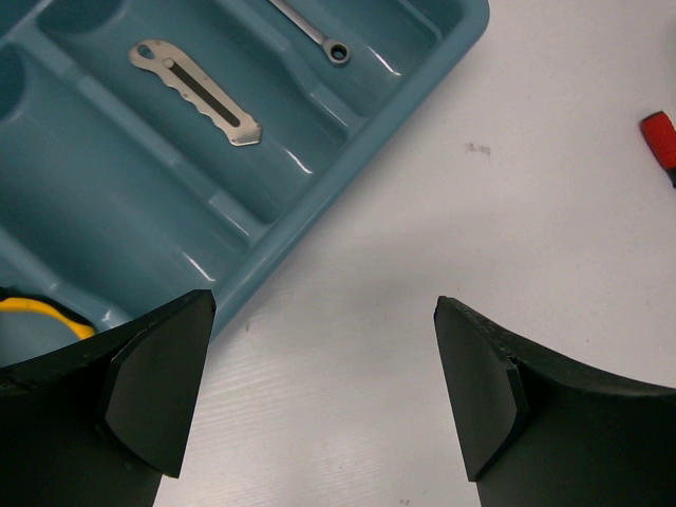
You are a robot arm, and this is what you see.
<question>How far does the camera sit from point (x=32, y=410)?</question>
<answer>6.2 centimetres</answer>
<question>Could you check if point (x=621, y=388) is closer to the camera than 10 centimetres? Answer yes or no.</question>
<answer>yes</answer>
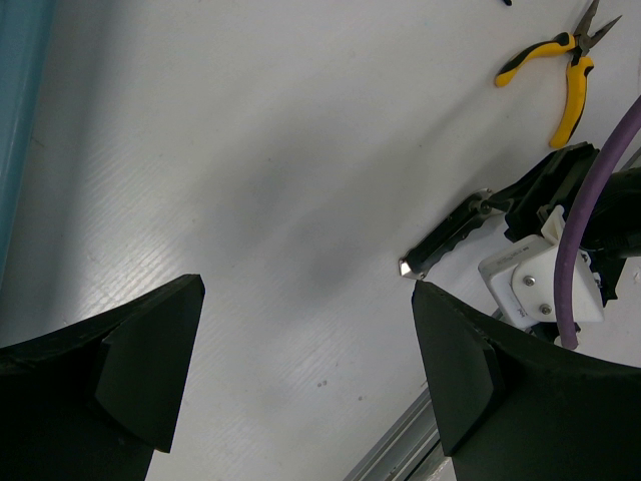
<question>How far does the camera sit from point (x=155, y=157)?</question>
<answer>29.9 centimetres</answer>
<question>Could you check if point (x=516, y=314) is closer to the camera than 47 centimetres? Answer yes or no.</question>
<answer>yes</answer>
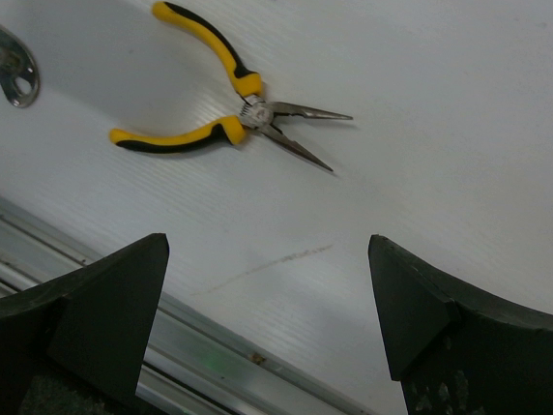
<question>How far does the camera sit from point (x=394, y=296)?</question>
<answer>11.5 centimetres</answer>
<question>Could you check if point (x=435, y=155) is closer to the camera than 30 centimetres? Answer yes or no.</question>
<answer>yes</answer>
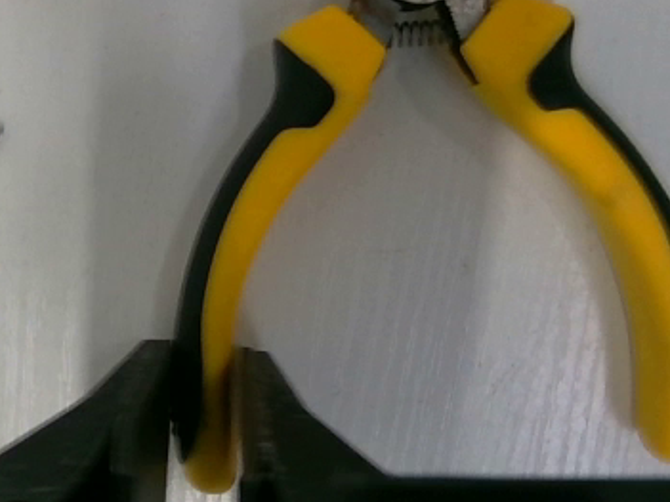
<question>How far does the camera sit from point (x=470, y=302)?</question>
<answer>15.1 centimetres</answer>
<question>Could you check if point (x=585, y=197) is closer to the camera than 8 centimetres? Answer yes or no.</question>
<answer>no</answer>
